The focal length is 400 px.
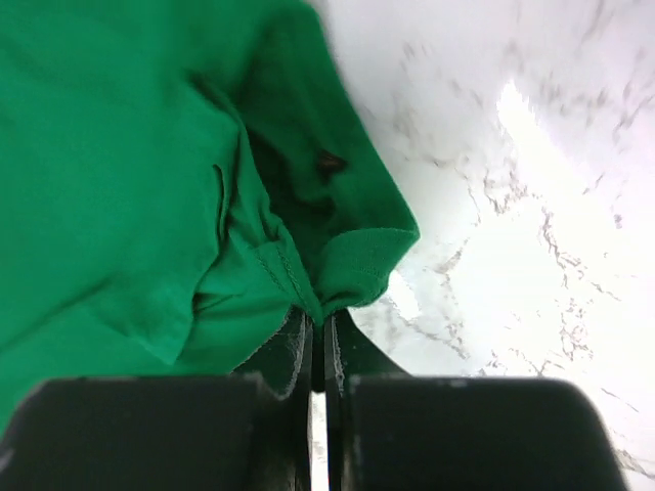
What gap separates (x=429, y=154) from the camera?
18.0 centimetres

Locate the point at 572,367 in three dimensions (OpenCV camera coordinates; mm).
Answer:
(126, 62, 202)

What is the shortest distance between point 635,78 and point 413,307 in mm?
135

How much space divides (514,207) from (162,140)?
6.61 inches

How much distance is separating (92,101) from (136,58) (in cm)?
3.2

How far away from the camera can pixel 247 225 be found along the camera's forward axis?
179 mm

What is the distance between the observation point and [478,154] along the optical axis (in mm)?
174

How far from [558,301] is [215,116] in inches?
7.16

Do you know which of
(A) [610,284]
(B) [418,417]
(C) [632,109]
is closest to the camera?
(B) [418,417]

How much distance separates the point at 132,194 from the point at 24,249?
0.271 ft

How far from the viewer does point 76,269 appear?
0.745 feet

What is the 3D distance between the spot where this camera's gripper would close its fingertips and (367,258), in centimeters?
2.6

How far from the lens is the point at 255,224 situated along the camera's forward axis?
172 millimetres

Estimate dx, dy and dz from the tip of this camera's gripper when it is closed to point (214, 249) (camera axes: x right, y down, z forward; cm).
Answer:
(-5.1, -2.0, 4.1)

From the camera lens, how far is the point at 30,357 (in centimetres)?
27.4

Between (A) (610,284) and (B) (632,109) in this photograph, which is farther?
(A) (610,284)

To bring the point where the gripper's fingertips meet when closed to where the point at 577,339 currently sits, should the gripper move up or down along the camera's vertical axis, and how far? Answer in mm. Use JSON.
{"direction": "down", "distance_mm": 25}

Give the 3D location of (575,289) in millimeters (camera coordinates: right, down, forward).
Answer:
(117, 20, 185)

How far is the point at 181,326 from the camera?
0.217m

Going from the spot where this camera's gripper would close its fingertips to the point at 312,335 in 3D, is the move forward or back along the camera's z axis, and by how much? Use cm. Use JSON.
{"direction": "back", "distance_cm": 4.5}

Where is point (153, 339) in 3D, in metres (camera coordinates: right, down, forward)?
(-0.099, 0.053, 0.229)

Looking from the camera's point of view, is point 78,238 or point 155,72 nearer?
point 155,72

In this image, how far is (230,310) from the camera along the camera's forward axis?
204 millimetres

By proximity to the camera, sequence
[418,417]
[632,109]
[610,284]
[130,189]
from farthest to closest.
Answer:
[130,189] > [610,284] > [632,109] > [418,417]

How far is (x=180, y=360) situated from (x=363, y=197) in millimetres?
144

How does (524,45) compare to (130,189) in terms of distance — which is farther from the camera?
(130,189)

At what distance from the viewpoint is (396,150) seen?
0.602 feet
